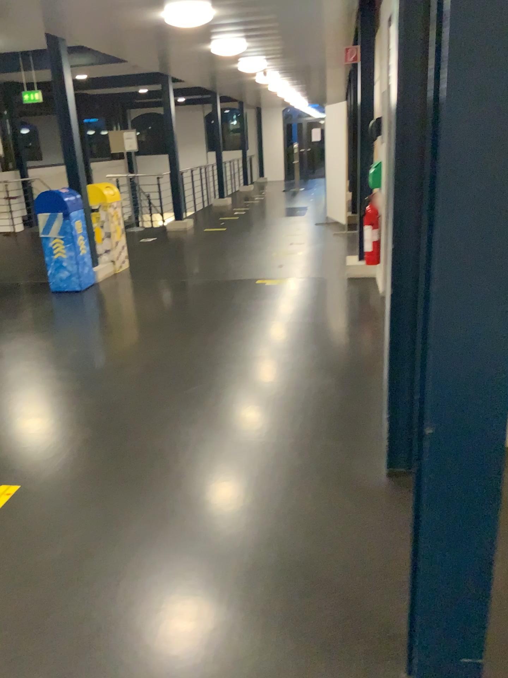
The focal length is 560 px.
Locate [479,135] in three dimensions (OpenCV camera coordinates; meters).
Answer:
(0.40, -0.35, 0.99)

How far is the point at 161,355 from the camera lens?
13.3ft

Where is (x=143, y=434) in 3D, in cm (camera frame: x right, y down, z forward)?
(-58, 54, 296)

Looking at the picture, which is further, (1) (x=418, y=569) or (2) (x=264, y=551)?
(2) (x=264, y=551)

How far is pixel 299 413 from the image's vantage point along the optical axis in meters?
3.10

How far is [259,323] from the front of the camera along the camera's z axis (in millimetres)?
4605

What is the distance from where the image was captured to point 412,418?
7.69 ft

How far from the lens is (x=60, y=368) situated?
3.90 m

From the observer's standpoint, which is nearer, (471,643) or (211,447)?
(471,643)

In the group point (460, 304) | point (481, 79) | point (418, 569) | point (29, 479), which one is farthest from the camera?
point (29, 479)

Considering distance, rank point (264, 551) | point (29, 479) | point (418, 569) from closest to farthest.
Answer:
point (418, 569) < point (264, 551) < point (29, 479)

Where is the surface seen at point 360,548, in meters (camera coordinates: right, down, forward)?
(0.39, 0.79, 2.06)

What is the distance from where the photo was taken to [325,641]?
169 centimetres

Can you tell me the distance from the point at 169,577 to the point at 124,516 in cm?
43

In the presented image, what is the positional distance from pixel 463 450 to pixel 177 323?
3694 millimetres

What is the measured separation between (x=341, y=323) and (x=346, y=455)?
1987mm

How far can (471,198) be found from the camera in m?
1.02

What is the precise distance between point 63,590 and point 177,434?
3.61 ft

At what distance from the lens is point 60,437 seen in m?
2.96

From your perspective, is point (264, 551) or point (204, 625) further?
point (264, 551)

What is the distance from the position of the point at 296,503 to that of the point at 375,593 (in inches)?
21.8

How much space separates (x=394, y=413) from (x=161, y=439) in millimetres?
1206

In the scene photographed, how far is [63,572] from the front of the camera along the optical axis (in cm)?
202
